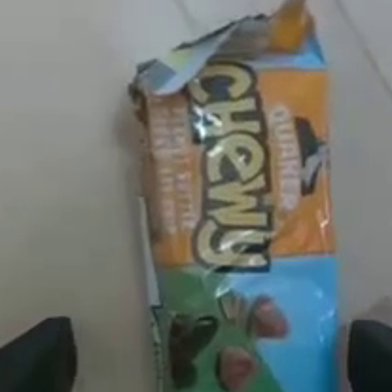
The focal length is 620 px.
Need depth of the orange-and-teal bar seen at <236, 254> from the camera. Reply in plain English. About 98 mm from the camera.
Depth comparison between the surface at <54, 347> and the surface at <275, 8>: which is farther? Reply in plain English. The surface at <275, 8> is deeper.
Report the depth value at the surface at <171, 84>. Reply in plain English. About 98 mm from the camera.
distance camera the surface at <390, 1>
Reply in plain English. Around 121 mm.
